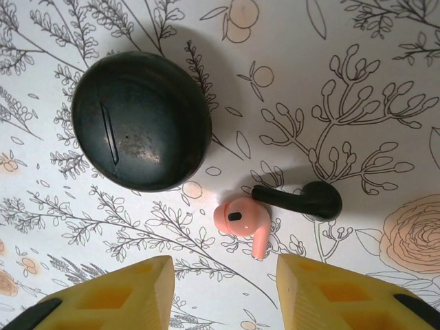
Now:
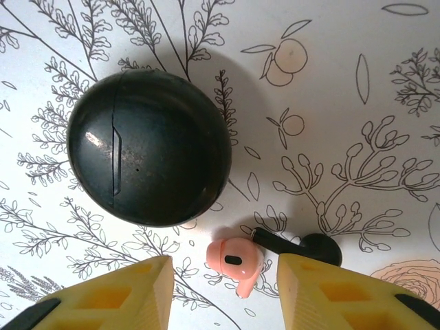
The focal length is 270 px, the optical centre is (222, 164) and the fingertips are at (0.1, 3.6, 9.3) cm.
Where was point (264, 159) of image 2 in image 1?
[246, 116]
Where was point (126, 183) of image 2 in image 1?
[121, 151]
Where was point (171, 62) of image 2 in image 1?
[146, 45]
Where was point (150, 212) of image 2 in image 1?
[147, 176]
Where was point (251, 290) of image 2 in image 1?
[267, 252]
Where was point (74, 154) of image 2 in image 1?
[79, 136]
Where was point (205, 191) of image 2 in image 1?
[190, 151]
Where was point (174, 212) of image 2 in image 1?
[167, 174]
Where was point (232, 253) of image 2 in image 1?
[233, 211]
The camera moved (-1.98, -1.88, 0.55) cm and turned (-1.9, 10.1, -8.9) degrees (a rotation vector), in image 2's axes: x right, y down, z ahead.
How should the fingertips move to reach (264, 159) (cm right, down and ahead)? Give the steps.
In image 1: (246, 116)
Lens distortion: small
Corrected for the turn = (246, 116) rotated by (1.9, -10.1, 8.9) degrees = (206, 107)
Disparity in x = 206 - 264 = -58 px
Pixels from centre = 206 - 222 = -16 px
Depth = (focal length * move right - pixels from centre * move ahead) / disparity = (270 * (-1.98) - (-16) * 0.55) / (-58) = (-534.6 - (-8.8)) / (-58) = -525.8 / (-58) = 9.1 cm
Right of the camera = (x - centre x) * depth / focal length = (264 - 222) * 9.1 / 270 = 1.4 cm
Down from the camera = (y - centre y) * depth / focal length = (159 - 164) * 9.1 / 270 = -0.2 cm
Offset = (right, down, depth) - fingertips = (1.4, -0.2, 9.1) - (0.1, 3.6, 9.3) = (1.3, -3.8, -0.2) cm
Between the fingers? no
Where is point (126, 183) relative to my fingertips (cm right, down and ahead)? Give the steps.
In image 1: (121, 151)
Lens distortion: small
Corrected for the turn = (121, 151) rotated by (1.9, -10.1, 8.9) degrees = (66, 120)
Disparity in y = 120 - 183 = -63 px
Pixels from centre = 120 - 164 = -44 px
Depth = (focal length * move down - pixels from centre * move ahead) / disparity = (270 * (-1.88) - (-44) * 0.55) / (-63) = (-507.6 - (-24.2)) / (-63) = -483.4 / (-63) = 7.7 cm
Right of the camera = (x - centre x) * depth / focal length = (126 - 222) * 7.7 / 270 = -2.7 cm
Down from the camera = (y - centre y) * depth / focal length = (183 - 164) * 7.7 / 270 = 0.5 cm
Offset = (right, down, depth) - fingertips = (-2.7, 0.5, 7.7) - (0.1, 3.6, 9.3) = (-2.8, -3.1, -1.6) cm
Between the fingers? no
